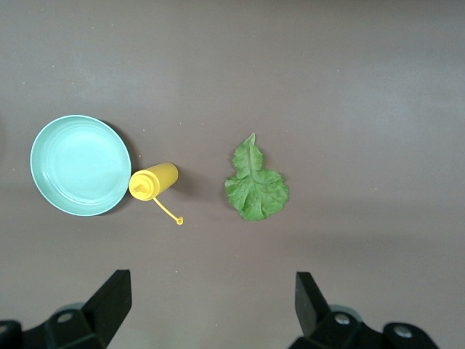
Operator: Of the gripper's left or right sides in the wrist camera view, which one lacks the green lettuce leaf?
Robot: Left.
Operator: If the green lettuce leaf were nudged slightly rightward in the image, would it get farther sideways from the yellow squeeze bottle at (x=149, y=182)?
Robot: Yes.
